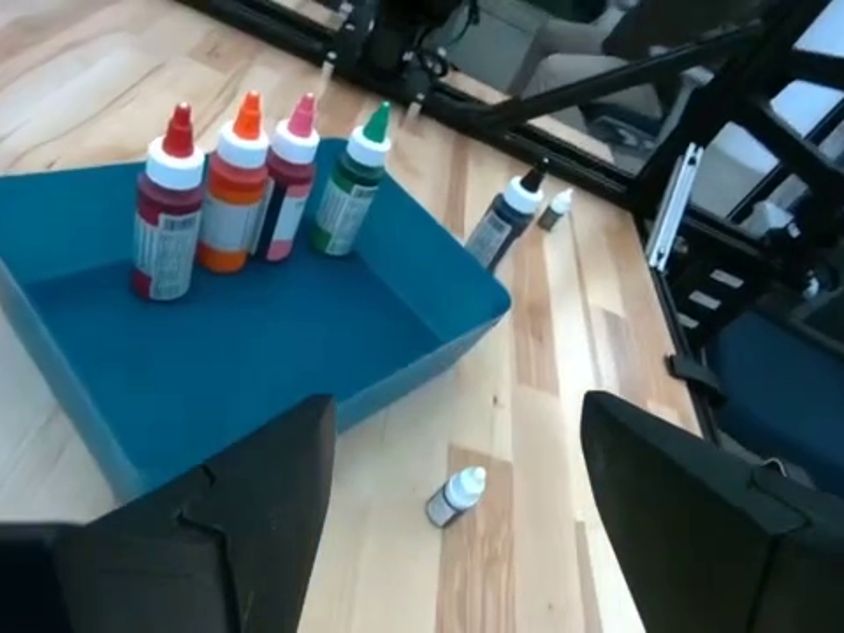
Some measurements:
To grasp the red-capped food coloring bottle at (171, 194), what opening width is needed? Measure in cm. -> 3.1 centimetres
If you measured straight from the red-capped food coloring bottle at (171, 194) to the tray at (171, 375) with a ruler, what would you get? Measure in cm. -> 9.9 centimetres
Give me the range from the camera to the red-capped food coloring bottle at (171, 194). Measure in cm. -> 29.3 centimetres
